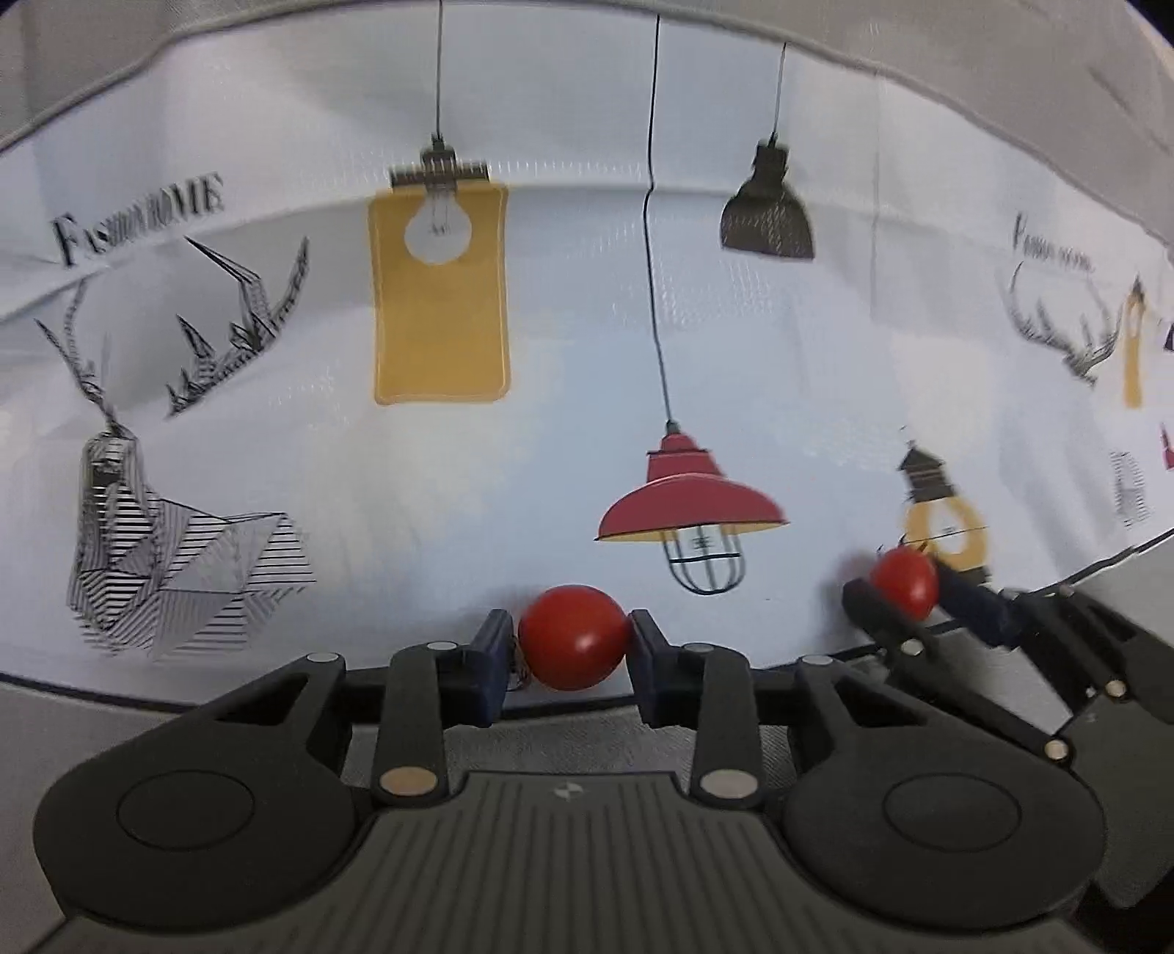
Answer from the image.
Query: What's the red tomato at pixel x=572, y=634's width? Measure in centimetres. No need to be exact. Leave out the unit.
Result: 3
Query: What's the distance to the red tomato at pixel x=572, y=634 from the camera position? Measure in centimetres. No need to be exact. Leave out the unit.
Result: 14
